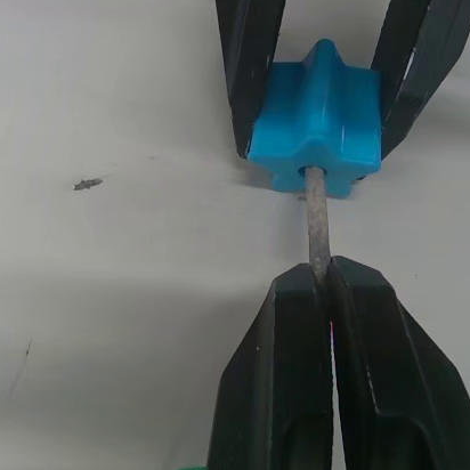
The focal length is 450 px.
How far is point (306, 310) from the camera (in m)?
0.071
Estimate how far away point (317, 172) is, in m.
0.111
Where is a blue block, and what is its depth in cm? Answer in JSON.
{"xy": [318, 120], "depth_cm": 10.1}
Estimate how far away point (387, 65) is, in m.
0.111
